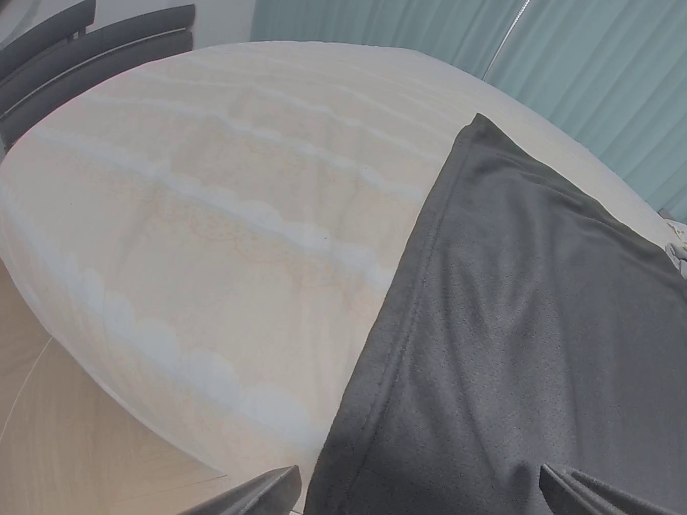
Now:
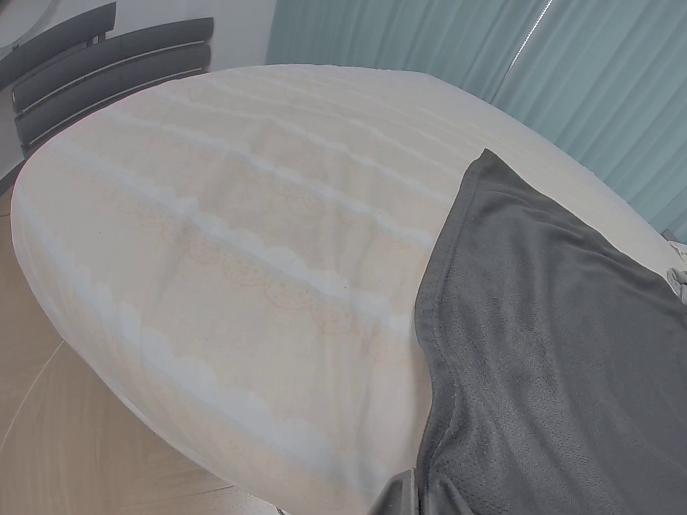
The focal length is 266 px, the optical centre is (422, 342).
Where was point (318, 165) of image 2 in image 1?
[299, 125]
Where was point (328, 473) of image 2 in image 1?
[305, 446]
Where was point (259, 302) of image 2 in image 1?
[228, 257]
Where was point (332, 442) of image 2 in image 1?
[309, 408]
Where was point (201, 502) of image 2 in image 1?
[195, 492]
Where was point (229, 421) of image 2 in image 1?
[192, 389]
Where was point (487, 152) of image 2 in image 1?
[479, 116]
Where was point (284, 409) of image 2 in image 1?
[253, 371]
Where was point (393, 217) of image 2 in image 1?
[380, 172]
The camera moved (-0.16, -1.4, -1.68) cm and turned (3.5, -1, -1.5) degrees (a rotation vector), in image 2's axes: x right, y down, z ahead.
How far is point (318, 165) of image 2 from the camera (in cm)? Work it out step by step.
Match in image 1: (299, 125)
Lens distortion: too large to triangulate
Depth by eye ≈ 19.1 cm
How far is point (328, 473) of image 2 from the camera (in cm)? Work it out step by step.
Match in image 1: (305, 446)
Lens distortion: too large to triangulate
Depth by eye ≈ 10.1 cm
